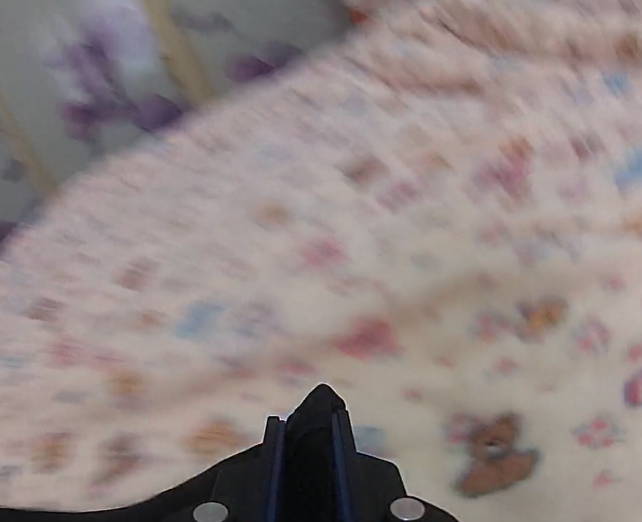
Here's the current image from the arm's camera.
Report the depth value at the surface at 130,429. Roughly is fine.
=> 244 millimetres from the camera.
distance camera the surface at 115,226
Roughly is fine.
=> Estimated at 670 millimetres.
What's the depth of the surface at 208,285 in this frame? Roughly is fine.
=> The camera is 354 millimetres from the surface at 208,285.
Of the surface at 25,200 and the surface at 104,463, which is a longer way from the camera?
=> I'd go with the surface at 25,200.
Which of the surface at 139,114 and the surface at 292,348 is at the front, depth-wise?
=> It's the surface at 292,348.
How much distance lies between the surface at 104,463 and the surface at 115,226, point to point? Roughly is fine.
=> Somewhere around 522 millimetres.
